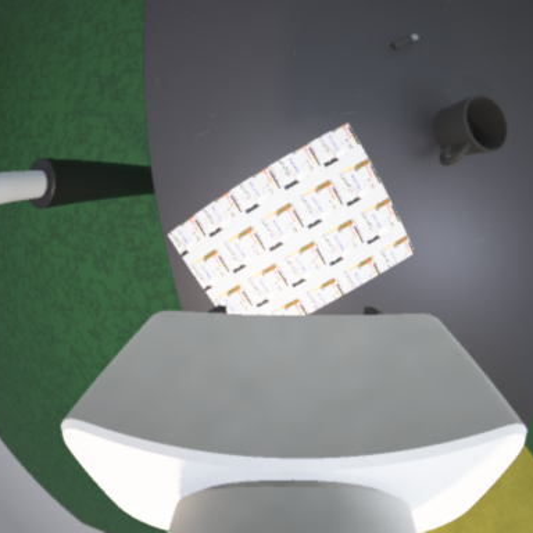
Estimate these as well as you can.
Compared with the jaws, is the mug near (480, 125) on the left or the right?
Pretty sure it's right.

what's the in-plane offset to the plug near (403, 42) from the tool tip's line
0.154m to the right and 0.289m up to line up with the plug near (403, 42).

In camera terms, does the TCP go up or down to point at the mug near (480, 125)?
Shift up.

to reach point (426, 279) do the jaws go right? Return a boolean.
true

